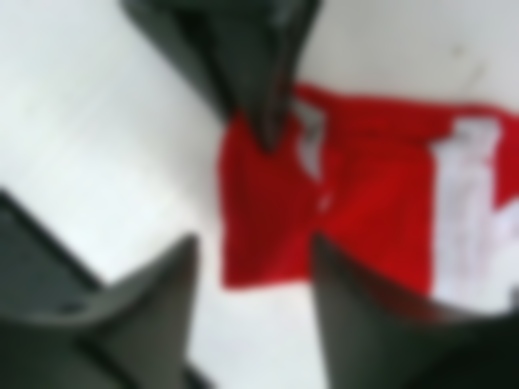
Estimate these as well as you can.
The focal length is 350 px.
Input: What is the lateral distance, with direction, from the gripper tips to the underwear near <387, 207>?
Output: 7.8 cm right
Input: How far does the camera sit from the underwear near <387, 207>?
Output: approx. 19.4 cm
